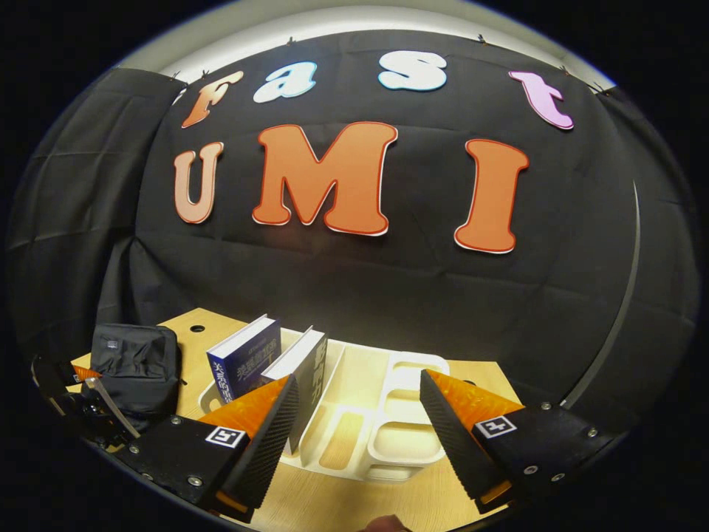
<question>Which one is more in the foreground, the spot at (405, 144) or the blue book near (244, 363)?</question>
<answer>the blue book near (244, 363)</answer>
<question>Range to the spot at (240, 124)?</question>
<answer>0.525 m</answer>
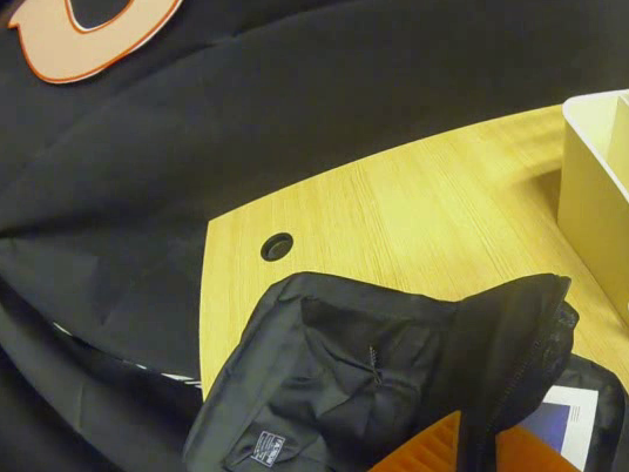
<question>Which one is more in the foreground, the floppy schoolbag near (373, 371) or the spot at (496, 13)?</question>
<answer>the floppy schoolbag near (373, 371)</answer>
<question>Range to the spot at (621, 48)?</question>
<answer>0.403 m</answer>
